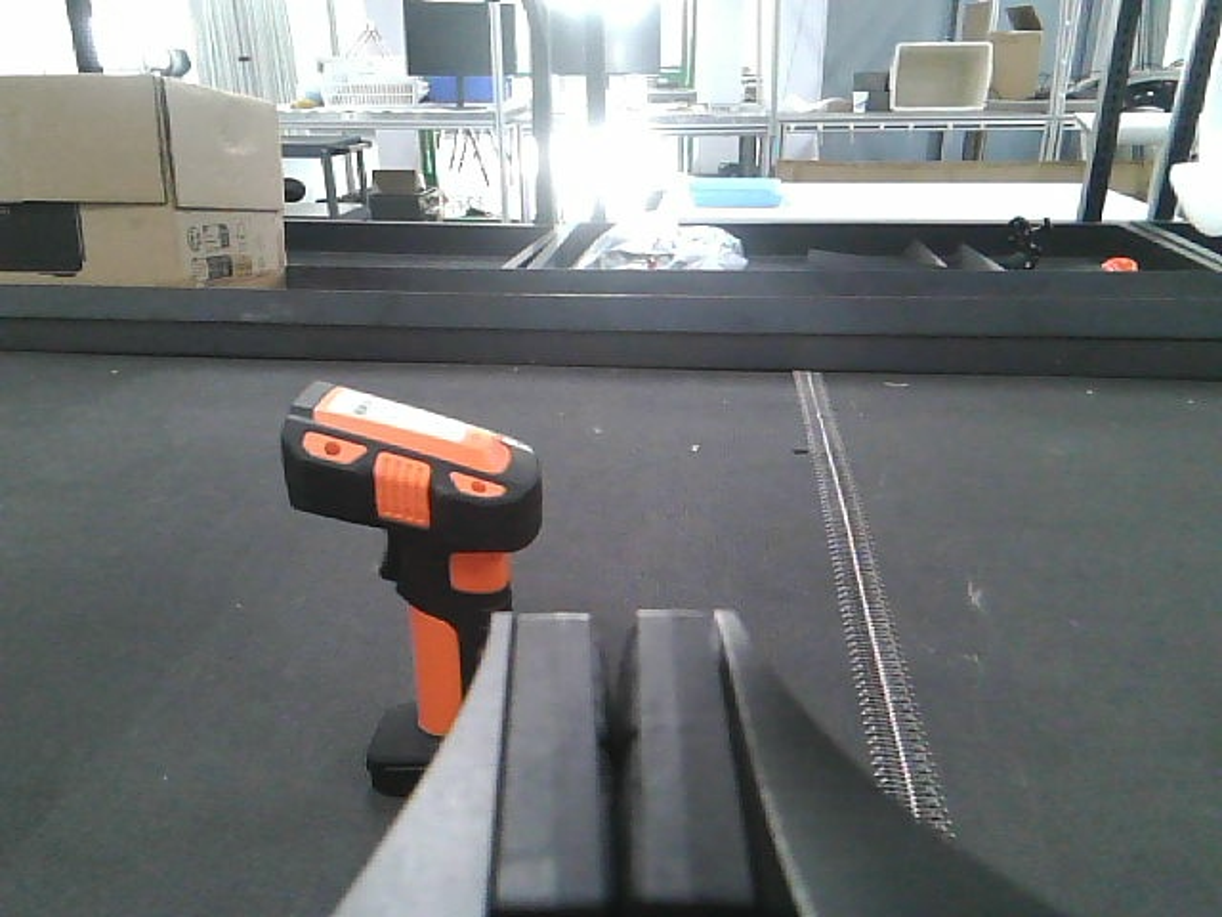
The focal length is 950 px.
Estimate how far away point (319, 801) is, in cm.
43.6
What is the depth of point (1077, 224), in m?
1.880
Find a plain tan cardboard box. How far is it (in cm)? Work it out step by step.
Location: (167, 163)
Edges: (142, 77), (142, 283)
Size in the image = 283 - 77 = 206 px
Actual size ≈ 21.9 cm
Distance from the camera = focal length × actual size / size in the image = 950 × 21.9 / 206 = 101.0 cm
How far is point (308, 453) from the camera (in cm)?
36.7
